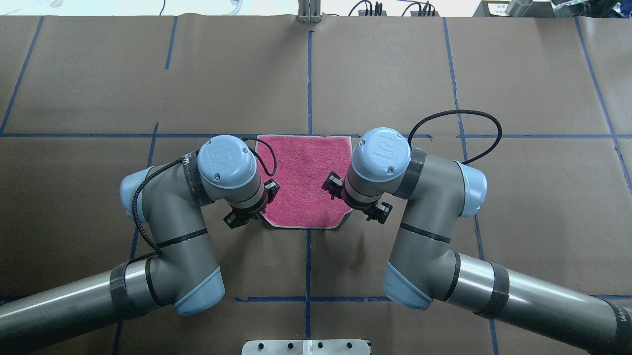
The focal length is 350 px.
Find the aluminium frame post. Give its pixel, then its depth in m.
(309, 11), 0.991 m
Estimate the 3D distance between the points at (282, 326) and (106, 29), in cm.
97.6
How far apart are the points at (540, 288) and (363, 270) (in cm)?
37.3
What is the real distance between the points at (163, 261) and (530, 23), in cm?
116.5
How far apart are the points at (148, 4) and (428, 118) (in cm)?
102.6
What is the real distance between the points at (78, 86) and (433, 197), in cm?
97.2
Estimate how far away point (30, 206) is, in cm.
82.3
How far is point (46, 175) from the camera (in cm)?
85.4
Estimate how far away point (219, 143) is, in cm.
48.9
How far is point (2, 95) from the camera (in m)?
0.93
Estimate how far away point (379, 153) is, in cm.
47.0
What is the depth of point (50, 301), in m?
0.46
